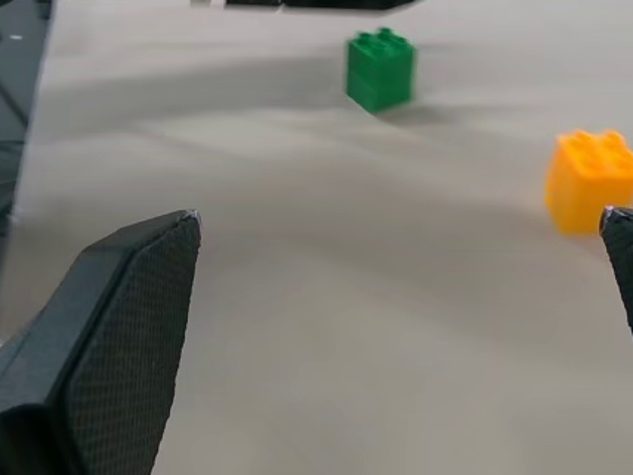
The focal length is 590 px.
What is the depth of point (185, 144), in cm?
31.1
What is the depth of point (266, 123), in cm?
33.1
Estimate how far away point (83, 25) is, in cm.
42.8
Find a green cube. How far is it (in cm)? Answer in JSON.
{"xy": [380, 58], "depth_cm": 32.9}
